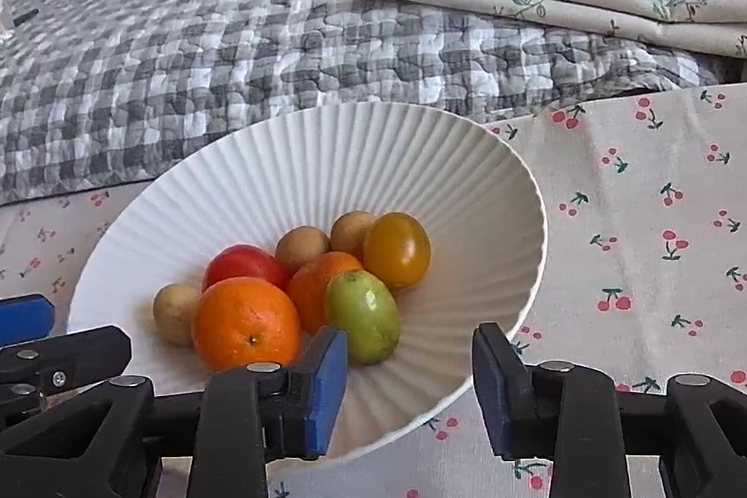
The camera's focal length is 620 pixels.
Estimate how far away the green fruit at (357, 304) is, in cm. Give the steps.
Real span ≈ 3.5 cm
Endpoints: (340, 273), (387, 356)
Apparent span = √((387 - 340)² + (356 - 273)²) = 95 px
Depth = focal length · real span / apparent span = 620 · 3.5 / 95 = 22.8 cm
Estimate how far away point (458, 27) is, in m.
0.375
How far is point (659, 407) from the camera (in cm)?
8.8
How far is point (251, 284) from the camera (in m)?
0.234
